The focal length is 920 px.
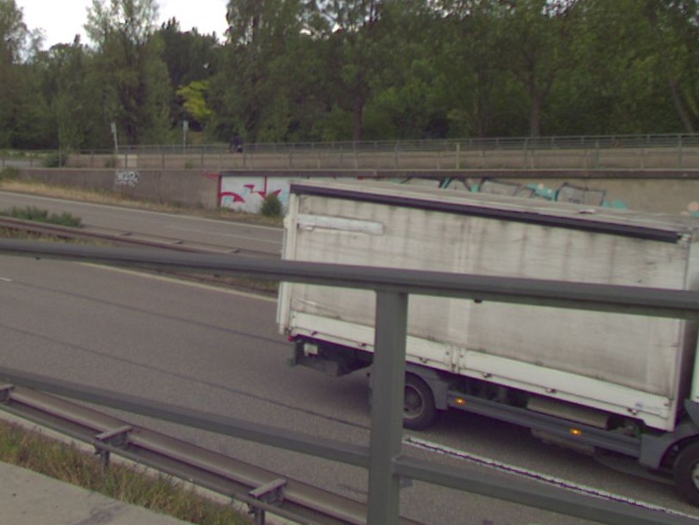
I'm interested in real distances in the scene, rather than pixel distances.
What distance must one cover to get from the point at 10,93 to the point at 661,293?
2516 inches

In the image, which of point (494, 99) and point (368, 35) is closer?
point (368, 35)

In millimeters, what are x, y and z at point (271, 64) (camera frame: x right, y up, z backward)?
(-4228, 10460, -49910)

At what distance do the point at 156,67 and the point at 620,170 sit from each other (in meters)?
45.7

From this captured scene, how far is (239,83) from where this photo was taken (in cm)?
5581

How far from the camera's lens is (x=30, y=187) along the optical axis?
157ft

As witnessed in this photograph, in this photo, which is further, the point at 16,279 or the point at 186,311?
the point at 16,279

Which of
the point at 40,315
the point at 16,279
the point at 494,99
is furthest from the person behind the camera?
the point at 494,99

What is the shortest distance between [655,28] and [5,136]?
157 ft

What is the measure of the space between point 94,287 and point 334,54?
30.0 m

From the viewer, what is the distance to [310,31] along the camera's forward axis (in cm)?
4563

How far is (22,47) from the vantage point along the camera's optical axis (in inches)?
2886

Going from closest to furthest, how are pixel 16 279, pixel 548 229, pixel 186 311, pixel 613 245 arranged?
pixel 548 229 < pixel 613 245 < pixel 186 311 < pixel 16 279

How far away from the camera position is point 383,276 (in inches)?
515

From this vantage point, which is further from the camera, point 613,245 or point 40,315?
point 40,315

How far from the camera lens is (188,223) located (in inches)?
1478

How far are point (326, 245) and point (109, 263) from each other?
13.2 metres

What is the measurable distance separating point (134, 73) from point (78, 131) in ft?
20.2

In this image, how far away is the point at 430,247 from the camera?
12.8 m

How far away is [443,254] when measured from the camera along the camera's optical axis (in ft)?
41.6

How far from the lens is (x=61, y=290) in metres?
21.2

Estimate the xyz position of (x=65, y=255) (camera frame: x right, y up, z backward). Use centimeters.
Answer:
(-822, 10, -2589)

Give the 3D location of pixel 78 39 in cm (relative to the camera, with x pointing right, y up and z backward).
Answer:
(-2010, 1615, -6539)
